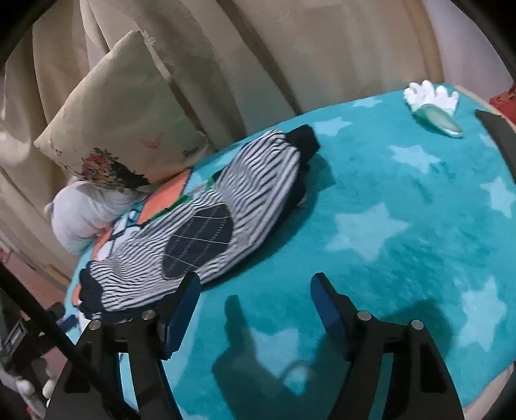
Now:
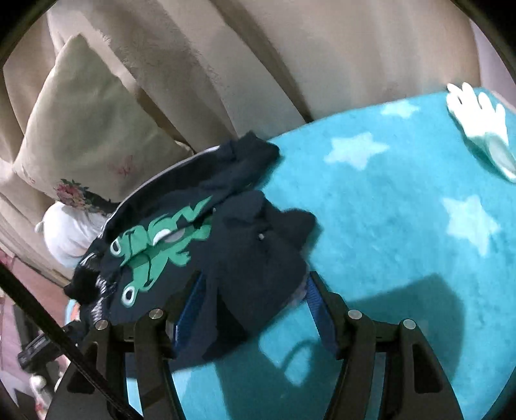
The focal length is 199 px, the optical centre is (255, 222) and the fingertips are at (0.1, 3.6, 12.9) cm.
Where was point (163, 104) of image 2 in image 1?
[190, 96]
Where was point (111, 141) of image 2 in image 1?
[148, 118]
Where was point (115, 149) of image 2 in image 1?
[150, 125]
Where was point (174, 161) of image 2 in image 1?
[194, 144]
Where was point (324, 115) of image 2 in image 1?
[311, 110]
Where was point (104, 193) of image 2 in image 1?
[131, 165]
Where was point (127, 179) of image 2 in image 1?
[154, 153]
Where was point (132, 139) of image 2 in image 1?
[165, 119]
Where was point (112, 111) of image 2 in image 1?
[153, 94]
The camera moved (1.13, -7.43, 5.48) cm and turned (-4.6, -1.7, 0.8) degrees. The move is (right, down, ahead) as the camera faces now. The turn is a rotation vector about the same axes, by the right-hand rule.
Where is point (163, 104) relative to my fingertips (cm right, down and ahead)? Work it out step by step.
Same point in image 1: (190, 96)
Lens distortion: too large to triangulate
Depth ≈ 17.7 cm
Right of the camera ≈ -10.4 cm
Down from the camera ≈ -13.2 cm
Offset = (right, down, depth) - fingertips = (-10.4, -13.2, 17.7) - (0.1, 3.6, 12.9) = (-10.5, -16.8, 4.8) cm
Between the fingers? no
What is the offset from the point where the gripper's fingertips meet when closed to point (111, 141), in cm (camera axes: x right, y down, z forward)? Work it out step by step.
Same point in image 1: (148, 118)
Lens distortion: too large to triangulate
Depth ≈ 16.6 cm
Right of the camera ≈ -16.2 cm
Down from the camera ≈ -9.1 cm
Offset = (right, down, depth) - fingertips = (-16.2, -9.1, 16.6) - (0.1, 3.6, 12.9) = (-16.3, -12.7, 3.7) cm
Between the fingers? no
